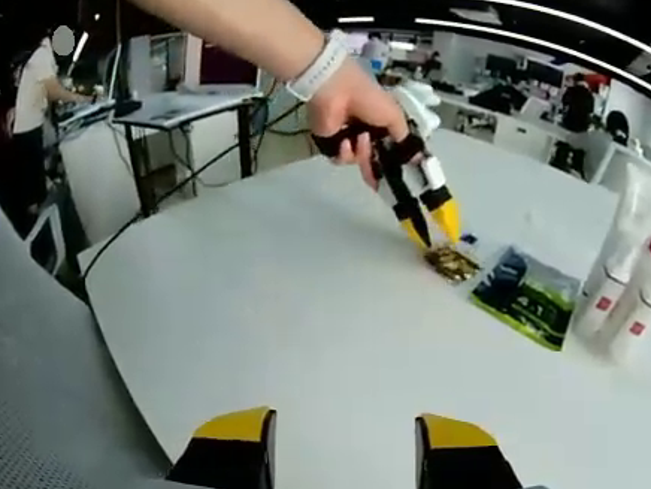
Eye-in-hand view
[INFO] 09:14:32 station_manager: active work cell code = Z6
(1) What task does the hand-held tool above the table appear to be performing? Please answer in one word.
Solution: Grasping
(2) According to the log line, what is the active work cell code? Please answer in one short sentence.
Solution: The active work cell code is Z6.
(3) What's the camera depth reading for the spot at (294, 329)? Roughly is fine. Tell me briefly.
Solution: That's 10 inches.
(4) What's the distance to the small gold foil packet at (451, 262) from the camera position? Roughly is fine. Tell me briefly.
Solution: I'd say 14 inches.
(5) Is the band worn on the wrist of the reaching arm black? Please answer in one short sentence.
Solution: No, the band on the wrist is white.
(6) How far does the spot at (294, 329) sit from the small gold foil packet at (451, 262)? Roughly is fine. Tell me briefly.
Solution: Just about 8 inches.
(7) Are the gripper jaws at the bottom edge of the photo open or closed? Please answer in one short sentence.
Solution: The gripper jaws at the bottom edge are open.
